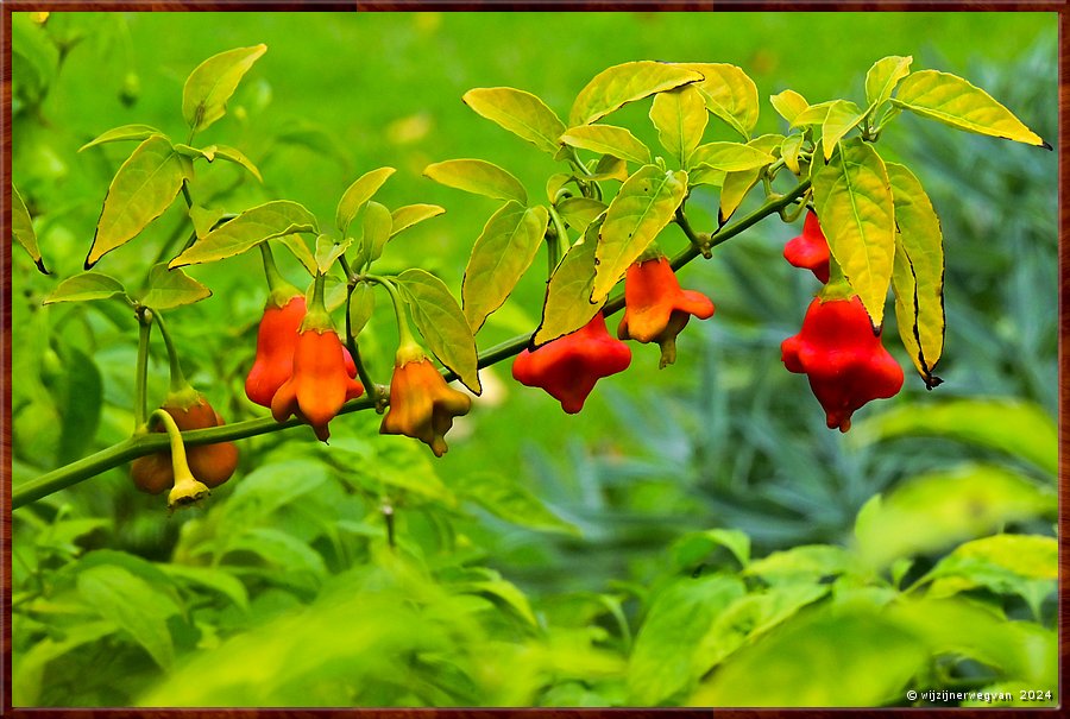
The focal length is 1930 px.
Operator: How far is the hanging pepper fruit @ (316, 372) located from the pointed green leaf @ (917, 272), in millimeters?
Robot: Approx. 234mm.
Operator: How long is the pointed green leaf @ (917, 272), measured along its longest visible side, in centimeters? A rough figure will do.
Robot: Approx. 8cm.
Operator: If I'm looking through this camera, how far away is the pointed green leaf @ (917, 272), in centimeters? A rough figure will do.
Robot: Approx. 74cm.
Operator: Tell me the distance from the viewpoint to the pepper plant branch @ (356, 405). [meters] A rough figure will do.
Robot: Approx. 0.79m.
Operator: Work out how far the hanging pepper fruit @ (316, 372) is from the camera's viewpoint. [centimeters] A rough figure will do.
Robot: Approx. 74cm.
